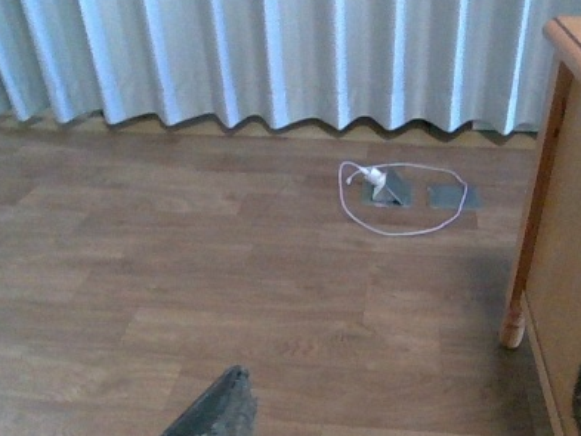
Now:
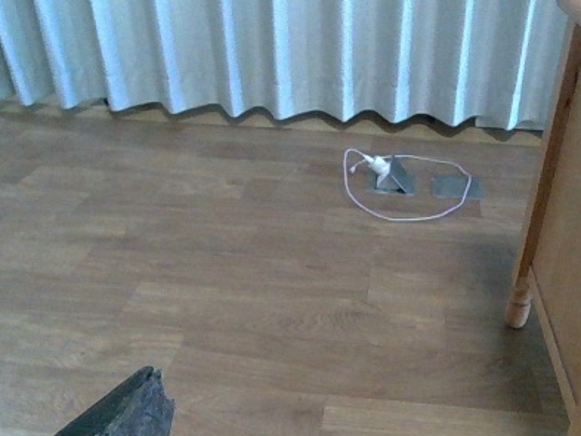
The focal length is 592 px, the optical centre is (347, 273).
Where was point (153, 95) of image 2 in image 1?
[148, 107]
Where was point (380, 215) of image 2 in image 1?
[376, 229]
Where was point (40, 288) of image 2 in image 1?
[40, 317]
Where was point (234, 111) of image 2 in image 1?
[229, 121]
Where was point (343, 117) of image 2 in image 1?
[339, 125]
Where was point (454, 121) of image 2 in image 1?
[450, 127]
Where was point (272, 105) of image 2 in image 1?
[268, 114]
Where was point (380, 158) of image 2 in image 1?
[376, 169]
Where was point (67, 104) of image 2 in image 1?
[63, 118]
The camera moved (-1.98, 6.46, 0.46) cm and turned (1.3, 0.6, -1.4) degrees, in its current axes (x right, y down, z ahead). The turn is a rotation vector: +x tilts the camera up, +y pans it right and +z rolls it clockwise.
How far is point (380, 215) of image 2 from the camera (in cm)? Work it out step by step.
Match in image 1: (376, 229)
Lens distortion: small
Corrected for the turn = (376, 229) rotated by (-1.3, -0.6, 1.4) degrees = (371, 243)
Parallax in y = 243 − 215 = 28 px
Pixels from centre = 243 − 273 = -30 px
Depth = (focal length × move down − pixels from centre × move ahead) ÷ parallax = (592 × 6.46 − (-30) × 0.46) ÷ 28 = (3824.32 − (-13.8)) ÷ 28 = 3838.12 ÷ 28 = 137.1 cm
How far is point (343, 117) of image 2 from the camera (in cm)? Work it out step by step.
Match in image 1: (339, 125)
Lens distortion: small
Corrected for the turn = (339, 125) rotated by (-1.3, -0.6, 1.4) degrees = (336, 139)
Parallax in y = 139 − 117 = 22 px
Pixels from centre = 139 − 273 = -134 px
Depth = (focal length × move down − pixels from centre × move ahead) ÷ parallax = (592 × 6.46 − (-134) × 0.46) ÷ 22 = (3824.32 − (-61.64)) ÷ 22 = 3885.96 ÷ 22 = 176.6 cm
